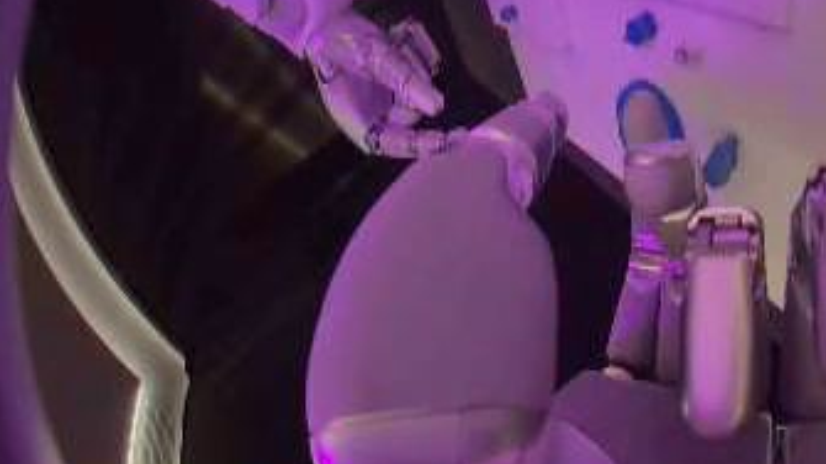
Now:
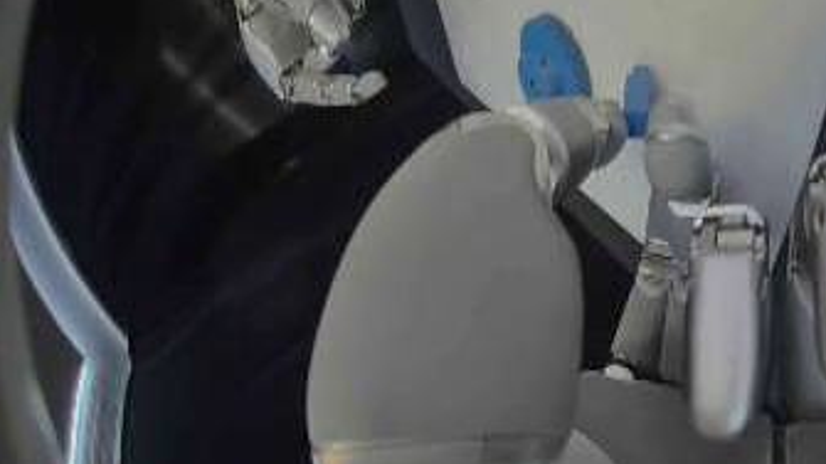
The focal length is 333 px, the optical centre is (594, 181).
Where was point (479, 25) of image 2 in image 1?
[565, 76]
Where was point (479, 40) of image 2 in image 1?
[564, 88]
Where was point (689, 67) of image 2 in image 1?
[776, 150]
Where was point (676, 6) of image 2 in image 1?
[770, 108]
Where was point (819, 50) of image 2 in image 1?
out of view
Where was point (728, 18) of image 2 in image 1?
[810, 125]
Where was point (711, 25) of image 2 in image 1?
[796, 127]
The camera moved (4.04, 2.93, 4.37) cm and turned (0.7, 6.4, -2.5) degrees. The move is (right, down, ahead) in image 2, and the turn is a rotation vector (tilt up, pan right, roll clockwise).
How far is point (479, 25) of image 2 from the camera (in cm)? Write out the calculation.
Same point in image 1: (565, 76)
Lens distortion: too large to triangulate
Depth by eye ≈ 26.8 cm
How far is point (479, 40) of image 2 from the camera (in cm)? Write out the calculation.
Same point in image 1: (564, 88)
Lens distortion: too large to triangulate
Depth by eye ≈ 28.4 cm
